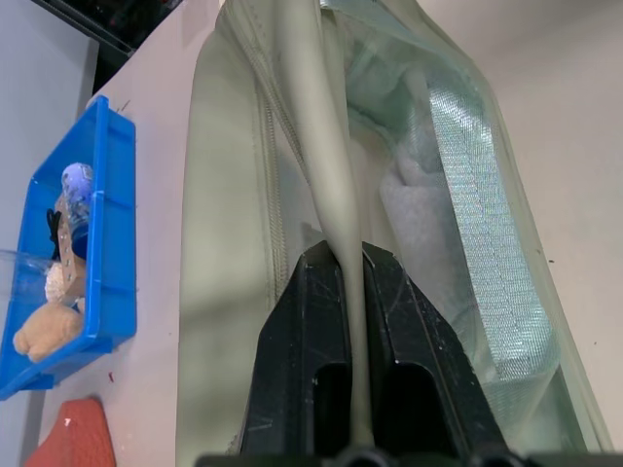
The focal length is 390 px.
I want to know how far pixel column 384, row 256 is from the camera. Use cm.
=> About 7.9 centimetres.
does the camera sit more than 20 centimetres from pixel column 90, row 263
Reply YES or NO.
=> YES.
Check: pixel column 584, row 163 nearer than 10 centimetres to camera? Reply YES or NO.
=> NO.
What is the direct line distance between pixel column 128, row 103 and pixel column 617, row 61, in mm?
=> About 641 millimetres.
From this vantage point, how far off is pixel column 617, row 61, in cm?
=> About 20.6 centimetres.
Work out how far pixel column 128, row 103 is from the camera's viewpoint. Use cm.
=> About 62.8 centimetres.
